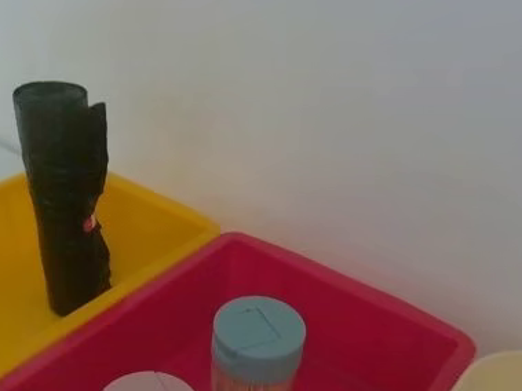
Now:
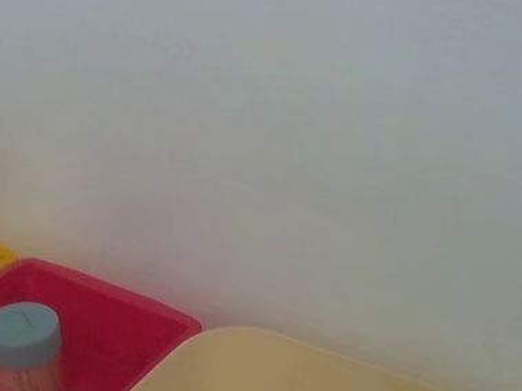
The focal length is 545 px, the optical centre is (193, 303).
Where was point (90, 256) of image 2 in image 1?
[297, 236]
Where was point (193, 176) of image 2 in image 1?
[480, 153]
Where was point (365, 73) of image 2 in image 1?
out of view
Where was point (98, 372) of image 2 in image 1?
[316, 381]
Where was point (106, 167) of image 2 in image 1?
[348, 132]
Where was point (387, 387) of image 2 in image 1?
out of view
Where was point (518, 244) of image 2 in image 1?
out of view
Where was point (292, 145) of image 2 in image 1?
out of view
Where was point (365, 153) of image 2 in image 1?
out of view
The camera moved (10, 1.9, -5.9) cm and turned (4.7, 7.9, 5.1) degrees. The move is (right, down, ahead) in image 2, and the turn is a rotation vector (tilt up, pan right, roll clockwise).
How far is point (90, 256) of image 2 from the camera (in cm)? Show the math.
In image 1: (297, 236)
Lens distortion: small
With the camera's turn undone = (297, 236) rotated by (-4.7, -7.9, -5.1) degrees = (216, 276)
Parallax in x = 216 − 90 = 126 px
Pixels from centre = 216 − 193 = 23 px
Depth = (focal length × move right − pixels from centre × move ahead) / parallax = (545 × 10 − 23 × (-5.9)) / 126 = (5450 − (-135.7)) / 126 = 5585.7 / 126 = 44.3 cm
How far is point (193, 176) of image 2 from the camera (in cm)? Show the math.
In image 1: (480, 153)
Lens distortion: small
With the camera's turn undone = (480, 153) rotated by (-4.7, -7.9, -5.1) degrees = (374, 188)
Parallax in x = 374 − 193 = 181 px
Pixels from centre = 374 − 193 = 181 px
Depth = (focal length × move right − pixels from centre × move ahead) / parallax = (545 × 10 − 181 × (-5.9)) / 181 = (5450 − (-1067.9)) / 181 = 6517.9 / 181 = 36.0 cm
